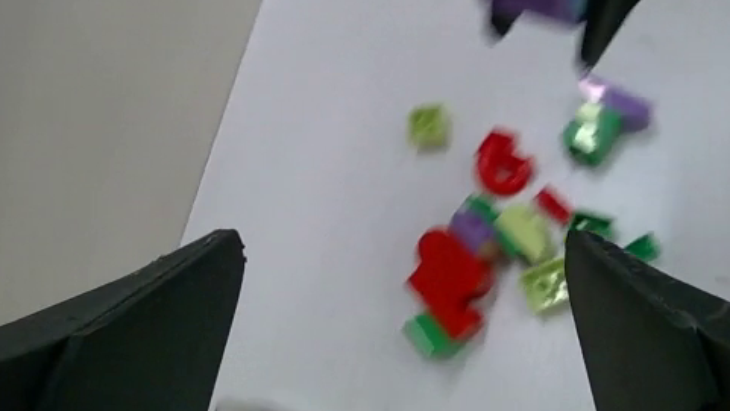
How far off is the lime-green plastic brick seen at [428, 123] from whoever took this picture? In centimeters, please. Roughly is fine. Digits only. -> 55
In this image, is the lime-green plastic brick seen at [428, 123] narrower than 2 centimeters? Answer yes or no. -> No
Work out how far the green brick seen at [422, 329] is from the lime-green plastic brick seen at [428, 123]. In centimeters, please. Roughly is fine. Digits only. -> 19
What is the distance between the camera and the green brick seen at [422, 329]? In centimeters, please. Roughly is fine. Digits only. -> 45
